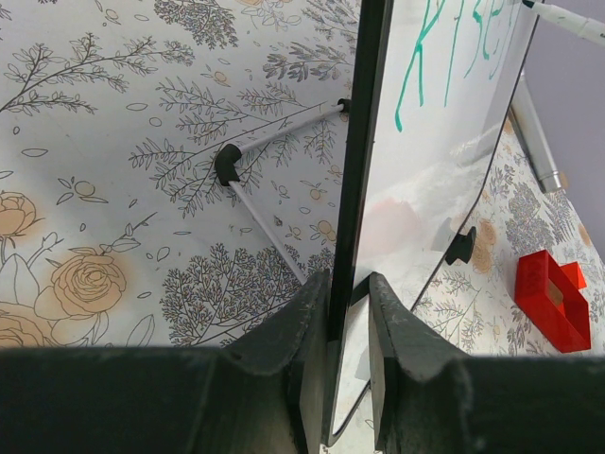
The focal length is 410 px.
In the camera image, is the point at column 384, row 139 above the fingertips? yes
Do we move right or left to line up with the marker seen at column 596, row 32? right
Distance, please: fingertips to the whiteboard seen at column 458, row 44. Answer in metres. around 0.093 m
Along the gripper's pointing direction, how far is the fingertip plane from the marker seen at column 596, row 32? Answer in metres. around 0.141 m
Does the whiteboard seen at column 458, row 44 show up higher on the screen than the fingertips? yes
